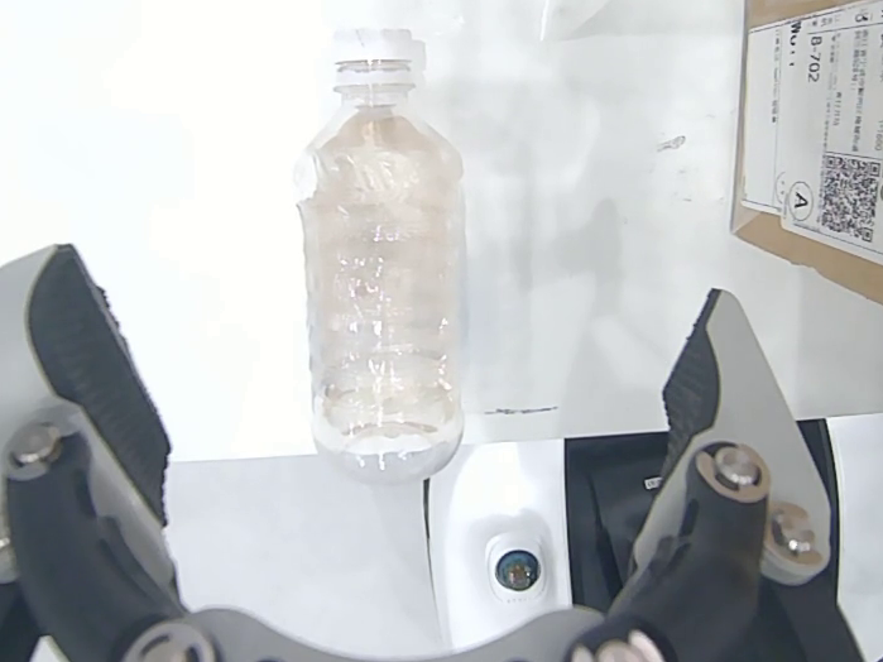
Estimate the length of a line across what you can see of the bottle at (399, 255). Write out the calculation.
Physical size ~ 6.6 cm
Edge pixels: (306, 255), (460, 255)
Size in pixels = 460 - 306 = 154 px
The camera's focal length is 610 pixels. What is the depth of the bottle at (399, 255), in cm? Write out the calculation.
Distance = focal length * physical size / size in pixels = 610 * 6.6 / 154 = 26.1 cm
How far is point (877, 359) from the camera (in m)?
0.30
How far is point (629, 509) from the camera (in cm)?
74.7
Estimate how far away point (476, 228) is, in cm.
28.3
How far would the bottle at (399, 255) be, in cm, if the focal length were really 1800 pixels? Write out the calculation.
Distance = focal length * physical size / size in pixels = 1800 * 6.6 / 154 = 77.1 cm
